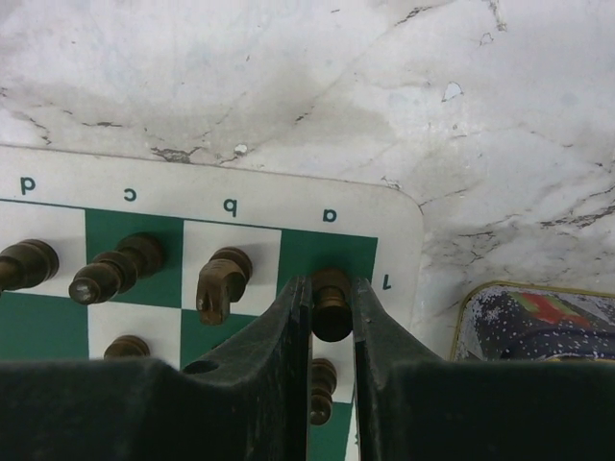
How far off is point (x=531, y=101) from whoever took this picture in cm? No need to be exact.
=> 15
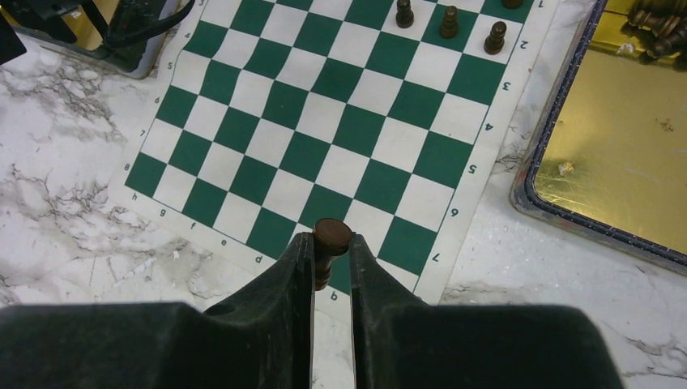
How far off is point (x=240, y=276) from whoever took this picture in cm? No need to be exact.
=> 31
